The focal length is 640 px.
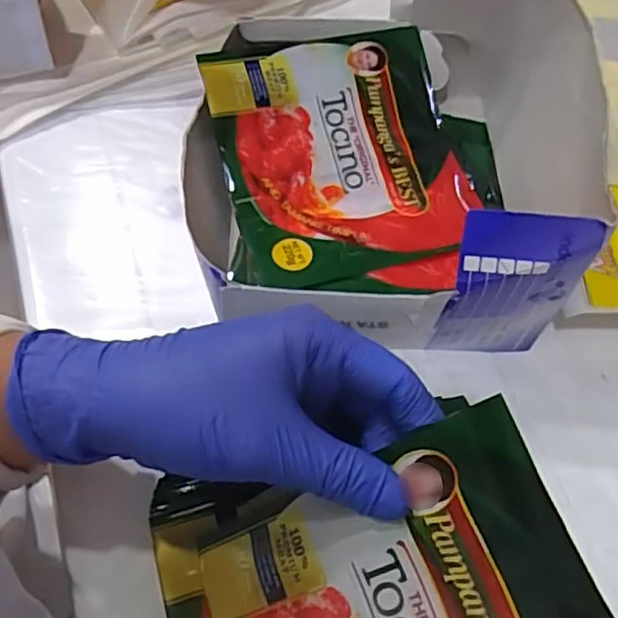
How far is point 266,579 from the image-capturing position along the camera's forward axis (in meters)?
0.248

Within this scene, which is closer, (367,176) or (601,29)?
(367,176)

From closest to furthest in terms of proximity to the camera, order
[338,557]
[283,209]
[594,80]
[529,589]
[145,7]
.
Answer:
[529,589], [338,557], [594,80], [283,209], [145,7]

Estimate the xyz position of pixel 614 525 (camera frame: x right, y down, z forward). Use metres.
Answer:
(0.150, 0.107, 0.315)

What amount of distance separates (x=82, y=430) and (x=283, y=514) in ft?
0.270

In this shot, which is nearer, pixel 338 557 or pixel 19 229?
pixel 338 557

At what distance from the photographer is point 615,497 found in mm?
322

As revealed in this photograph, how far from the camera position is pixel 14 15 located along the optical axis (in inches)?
15.47

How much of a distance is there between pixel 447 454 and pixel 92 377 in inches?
5.02

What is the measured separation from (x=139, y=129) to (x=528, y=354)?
282mm

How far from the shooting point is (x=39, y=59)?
1.371ft

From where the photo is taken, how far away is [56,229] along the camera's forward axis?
1.262 feet

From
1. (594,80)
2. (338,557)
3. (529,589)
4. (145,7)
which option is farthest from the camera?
(145,7)

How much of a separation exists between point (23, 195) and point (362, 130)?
0.209m

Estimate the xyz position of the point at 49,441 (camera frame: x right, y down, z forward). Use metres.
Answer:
(-0.097, 0.050, 0.240)

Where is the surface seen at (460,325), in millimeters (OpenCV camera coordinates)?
(76, 9, 323)

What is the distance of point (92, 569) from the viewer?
0.962 feet

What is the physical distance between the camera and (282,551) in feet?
0.809

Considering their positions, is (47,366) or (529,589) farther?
(47,366)

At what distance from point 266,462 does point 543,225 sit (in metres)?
0.158

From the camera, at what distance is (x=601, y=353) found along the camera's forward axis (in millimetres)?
361

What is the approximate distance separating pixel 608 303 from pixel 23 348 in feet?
0.904

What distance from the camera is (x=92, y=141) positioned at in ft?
1.368
